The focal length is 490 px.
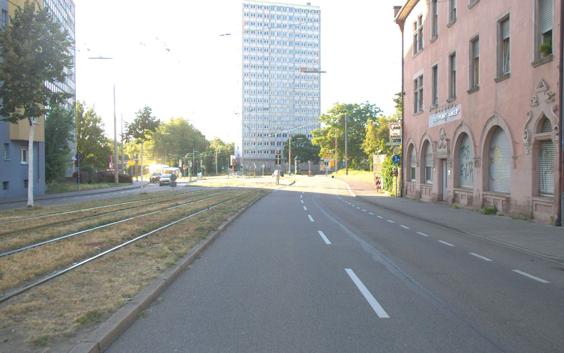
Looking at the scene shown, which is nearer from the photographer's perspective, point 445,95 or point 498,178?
point 498,178

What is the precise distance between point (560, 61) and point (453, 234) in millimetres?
5758

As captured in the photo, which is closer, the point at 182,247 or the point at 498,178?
the point at 182,247

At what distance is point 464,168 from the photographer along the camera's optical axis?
923 inches

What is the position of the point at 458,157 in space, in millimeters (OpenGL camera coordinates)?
(8352, 848, -23421)

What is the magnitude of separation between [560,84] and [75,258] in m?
13.7

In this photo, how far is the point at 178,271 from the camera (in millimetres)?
7577

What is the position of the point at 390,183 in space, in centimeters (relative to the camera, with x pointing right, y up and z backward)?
(857, -55, -3897)

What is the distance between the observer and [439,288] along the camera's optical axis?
23.4 feet

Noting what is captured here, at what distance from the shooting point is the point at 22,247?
9.06 meters

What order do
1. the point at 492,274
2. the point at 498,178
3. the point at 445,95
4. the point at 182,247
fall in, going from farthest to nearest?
the point at 445,95 → the point at 498,178 → the point at 182,247 → the point at 492,274

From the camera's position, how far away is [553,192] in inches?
601

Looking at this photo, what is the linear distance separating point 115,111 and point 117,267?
56459 millimetres

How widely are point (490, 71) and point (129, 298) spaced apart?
17.9m

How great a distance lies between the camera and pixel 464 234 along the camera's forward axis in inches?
561

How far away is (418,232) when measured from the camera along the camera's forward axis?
48.6 ft

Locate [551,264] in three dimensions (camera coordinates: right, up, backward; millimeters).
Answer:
(5093, -1579, -9331)

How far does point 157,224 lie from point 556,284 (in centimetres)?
976

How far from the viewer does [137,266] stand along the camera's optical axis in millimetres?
7693

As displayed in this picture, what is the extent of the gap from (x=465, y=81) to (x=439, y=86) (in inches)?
144

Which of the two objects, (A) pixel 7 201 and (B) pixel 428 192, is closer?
(B) pixel 428 192

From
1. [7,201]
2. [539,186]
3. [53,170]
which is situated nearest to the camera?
[539,186]

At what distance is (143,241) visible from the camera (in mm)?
10398
